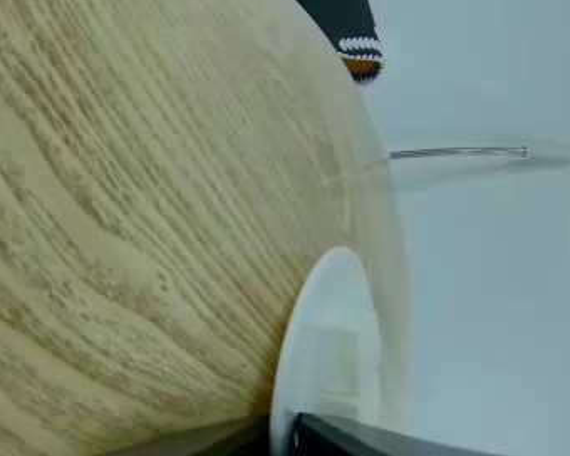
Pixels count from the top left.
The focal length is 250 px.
Query: Is point (212, 238) more remote from the camera than point (428, 79)?
1) No
2) Yes
Result: 1) No
Query: Tell me the distance from the viewpoint to point (247, 151).
1) 6.5 cm
2) 10.6 cm
Result: 2) 10.6 cm
Query: Guess how far point (498, 436) is from the lens.
1) 161.2 cm
2) 67.0 cm
3) 43.2 cm
4) 103.9 cm
Result: 3) 43.2 cm
Query: is point (166, 220) more distant from the lens than point (416, 94)
1) No
2) Yes
Result: 1) No
